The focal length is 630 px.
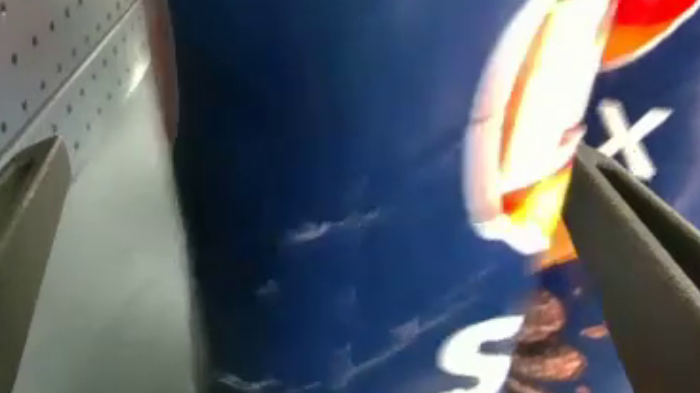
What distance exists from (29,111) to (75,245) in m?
0.084

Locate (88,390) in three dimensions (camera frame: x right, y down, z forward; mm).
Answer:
(-108, 80, 249)

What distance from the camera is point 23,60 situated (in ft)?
1.121

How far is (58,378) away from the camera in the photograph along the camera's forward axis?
25.5 cm

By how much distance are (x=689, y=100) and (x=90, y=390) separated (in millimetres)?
230

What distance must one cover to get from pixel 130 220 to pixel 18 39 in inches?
4.79

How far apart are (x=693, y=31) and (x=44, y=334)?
271 millimetres

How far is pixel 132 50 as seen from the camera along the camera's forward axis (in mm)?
537

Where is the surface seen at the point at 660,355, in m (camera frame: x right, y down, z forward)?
(0.044, 0.023, 0.098)

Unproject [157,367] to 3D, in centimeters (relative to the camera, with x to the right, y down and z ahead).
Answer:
(-8.2, 7.2, 26.0)

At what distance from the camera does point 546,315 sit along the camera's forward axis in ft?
0.614

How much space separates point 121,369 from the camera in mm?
260

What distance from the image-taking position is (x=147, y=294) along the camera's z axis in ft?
0.983

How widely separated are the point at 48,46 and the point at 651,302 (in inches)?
14.85

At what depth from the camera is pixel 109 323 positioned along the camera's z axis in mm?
283

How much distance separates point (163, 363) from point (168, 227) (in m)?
0.105

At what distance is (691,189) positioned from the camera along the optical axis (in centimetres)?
16.0

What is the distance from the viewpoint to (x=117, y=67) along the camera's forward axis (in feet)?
1.632
